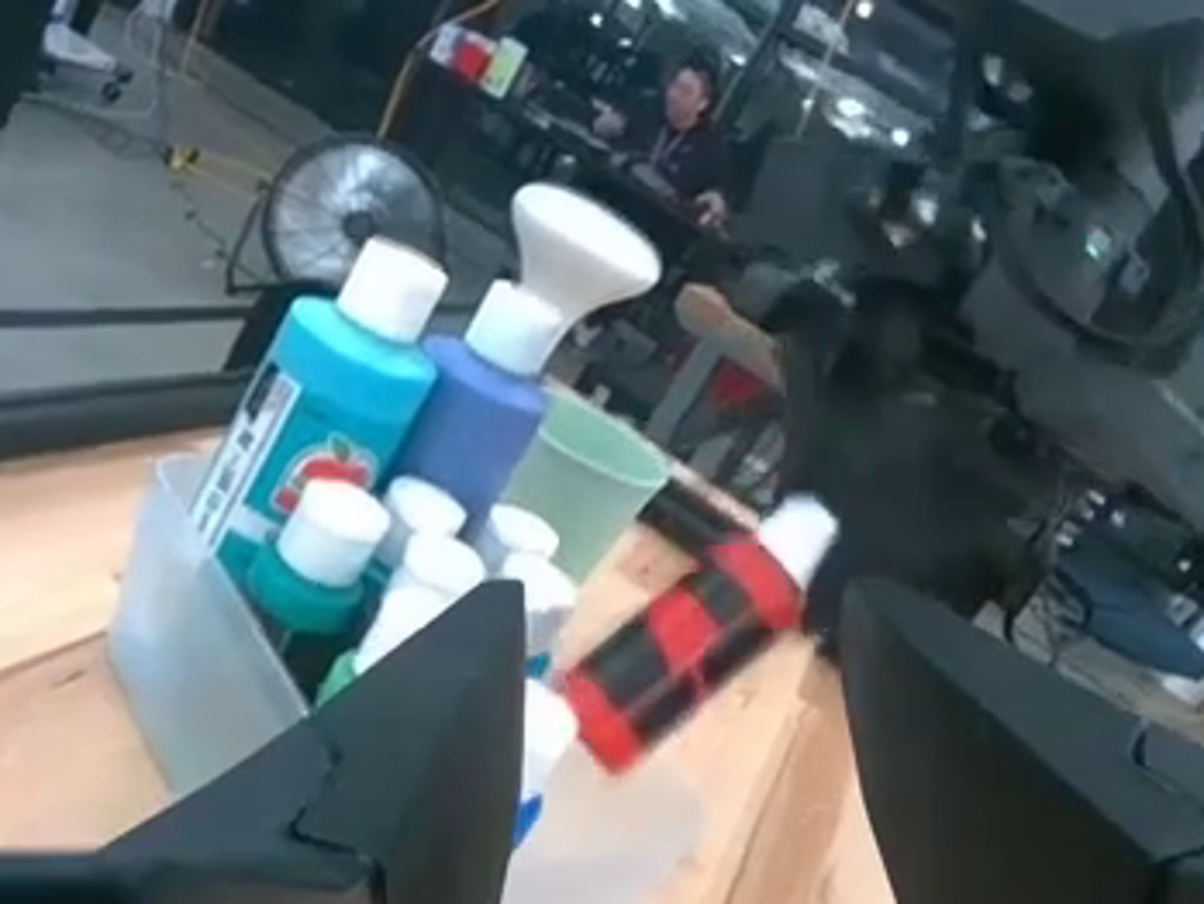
Not the length, the width: how wide is the cap @ (391, 295) (meters)? Answer in a sentence.
Answer: To grasp the cap @ (391, 295), the gripper must open about 0.028 m.
